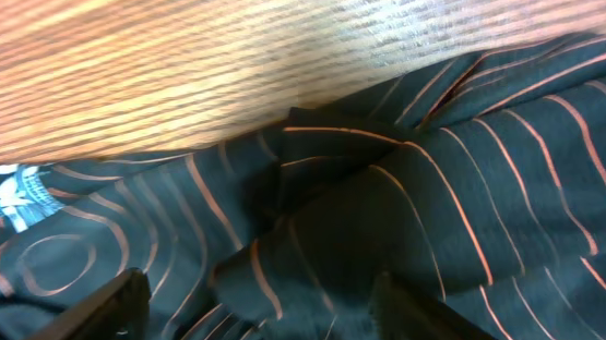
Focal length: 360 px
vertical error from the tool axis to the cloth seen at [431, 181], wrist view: up 27 mm
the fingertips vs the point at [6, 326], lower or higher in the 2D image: higher
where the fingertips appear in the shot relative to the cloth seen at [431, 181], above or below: below
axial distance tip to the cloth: 11 mm
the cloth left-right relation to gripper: right
